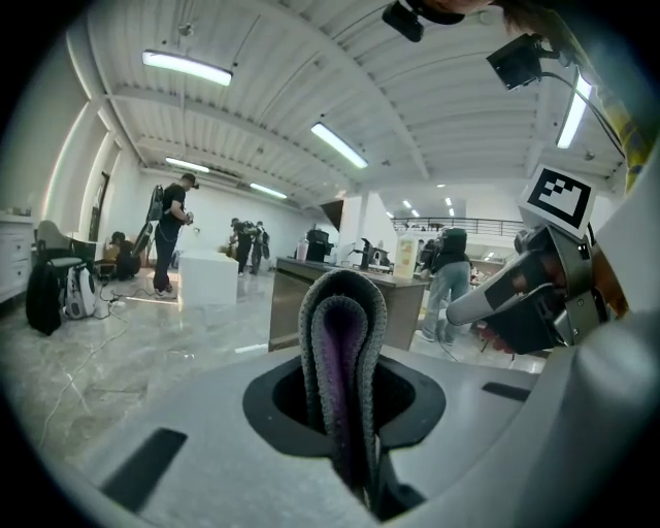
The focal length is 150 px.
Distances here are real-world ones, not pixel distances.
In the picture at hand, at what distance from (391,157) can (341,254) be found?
2858mm

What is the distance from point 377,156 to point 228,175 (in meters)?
4.148

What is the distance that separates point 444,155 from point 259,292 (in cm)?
415.1

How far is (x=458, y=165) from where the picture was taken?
7.295 ft

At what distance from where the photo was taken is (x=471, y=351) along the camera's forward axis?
1.324 m

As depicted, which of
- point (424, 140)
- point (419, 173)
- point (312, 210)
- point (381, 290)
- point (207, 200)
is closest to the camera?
point (381, 290)

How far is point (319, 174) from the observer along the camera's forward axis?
12.418 ft

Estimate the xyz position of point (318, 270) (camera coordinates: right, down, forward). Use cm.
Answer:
(-8.6, 3.5, 68.7)

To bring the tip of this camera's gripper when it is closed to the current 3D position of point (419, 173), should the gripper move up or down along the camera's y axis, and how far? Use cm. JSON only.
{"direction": "up", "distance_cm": 195.9}

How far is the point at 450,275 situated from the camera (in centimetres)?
148.3

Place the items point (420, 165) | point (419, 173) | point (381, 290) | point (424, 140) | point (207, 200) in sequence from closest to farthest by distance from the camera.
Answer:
point (381, 290) < point (424, 140) < point (420, 165) < point (419, 173) < point (207, 200)

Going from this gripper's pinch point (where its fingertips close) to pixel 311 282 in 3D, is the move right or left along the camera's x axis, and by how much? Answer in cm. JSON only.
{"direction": "left", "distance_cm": 12.6}

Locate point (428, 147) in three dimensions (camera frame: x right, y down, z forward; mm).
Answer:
(1547, -1962, 2079)

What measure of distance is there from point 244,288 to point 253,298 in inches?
22.65

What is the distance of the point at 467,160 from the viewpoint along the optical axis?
199.9 centimetres

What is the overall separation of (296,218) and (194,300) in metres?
4.629

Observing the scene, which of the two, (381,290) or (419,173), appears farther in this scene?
(419,173)

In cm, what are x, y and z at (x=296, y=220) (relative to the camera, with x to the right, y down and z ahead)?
(-153.1, -159.7, 561.0)

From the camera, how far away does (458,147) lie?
1.825m

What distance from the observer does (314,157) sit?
9.803ft

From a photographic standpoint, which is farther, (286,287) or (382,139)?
(382,139)

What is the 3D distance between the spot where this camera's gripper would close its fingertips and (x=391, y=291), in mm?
373

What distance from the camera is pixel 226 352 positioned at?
3.107ft

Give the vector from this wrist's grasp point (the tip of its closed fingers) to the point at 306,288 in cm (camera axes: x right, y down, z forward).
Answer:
(-15.6, 7.0, 63.0)

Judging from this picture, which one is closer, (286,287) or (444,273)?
(286,287)

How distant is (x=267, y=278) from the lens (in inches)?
151.58

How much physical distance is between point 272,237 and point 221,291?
12.400 ft
